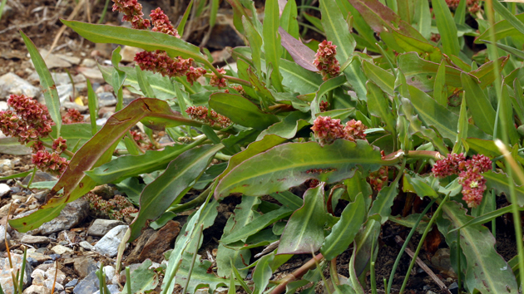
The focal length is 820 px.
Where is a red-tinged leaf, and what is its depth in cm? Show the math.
Position in the image: (102, 151)
Opposite edges: (12, 226), (164, 101)
Span in pixels = √((164 − 12)² + (226 − 101)²) = 197 px
True span ≈ 10.2 cm
Distance = focal length × true span / span in pixels = 820 × 10.2 / 197 = 42.5 cm
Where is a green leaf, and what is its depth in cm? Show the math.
Position in the image: (298, 166)
Opposite edges: (218, 184), (378, 151)
Span in pixels = √((378 − 218)² + (184 − 151)²) = 163 px
True span ≈ 7.9 cm
Distance = focal length × true span / span in pixels = 820 × 7.9 / 163 = 39.7 cm
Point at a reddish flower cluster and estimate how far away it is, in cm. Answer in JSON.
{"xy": [19, 128], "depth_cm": 41.9}
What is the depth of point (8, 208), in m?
0.492
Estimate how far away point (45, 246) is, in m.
0.468
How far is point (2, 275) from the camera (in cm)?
43.7
